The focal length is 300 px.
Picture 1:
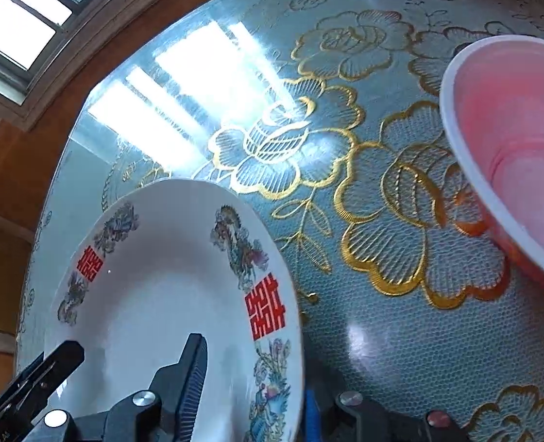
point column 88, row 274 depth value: 7 in.
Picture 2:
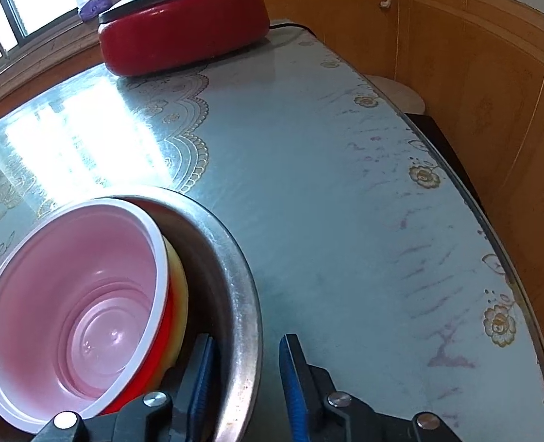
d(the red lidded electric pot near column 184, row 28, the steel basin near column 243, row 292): 18 in.
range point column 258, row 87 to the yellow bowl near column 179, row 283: 12 in.
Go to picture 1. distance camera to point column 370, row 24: 8 in.
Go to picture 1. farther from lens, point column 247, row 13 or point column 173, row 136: Point column 247, row 13.
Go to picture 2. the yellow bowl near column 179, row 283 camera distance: 4 in.
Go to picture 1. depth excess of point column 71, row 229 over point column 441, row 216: 7 in.
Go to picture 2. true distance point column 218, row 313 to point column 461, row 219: 7 in.
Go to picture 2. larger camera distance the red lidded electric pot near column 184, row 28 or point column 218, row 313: The red lidded electric pot near column 184, row 28.
